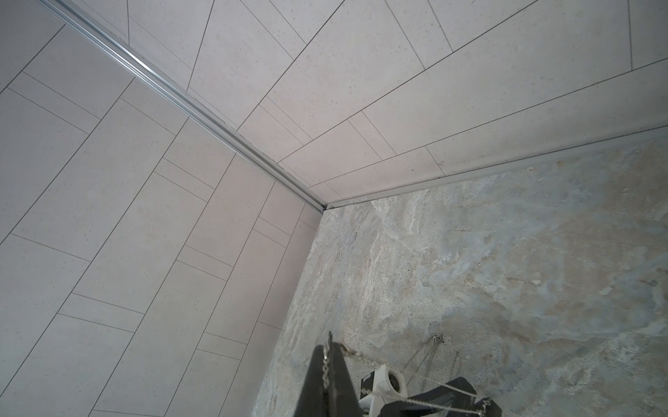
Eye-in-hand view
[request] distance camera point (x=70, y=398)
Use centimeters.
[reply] It's 44.0 cm away.
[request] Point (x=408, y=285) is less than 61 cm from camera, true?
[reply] Yes
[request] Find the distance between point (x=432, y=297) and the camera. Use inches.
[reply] Roughly 14.7 in from the viewpoint.
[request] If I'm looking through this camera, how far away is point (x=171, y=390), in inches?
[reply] 20.9 in, roughly.
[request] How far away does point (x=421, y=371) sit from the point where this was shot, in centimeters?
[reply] It's roughly 33.9 cm from the lens.
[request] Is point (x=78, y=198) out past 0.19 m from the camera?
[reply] Yes
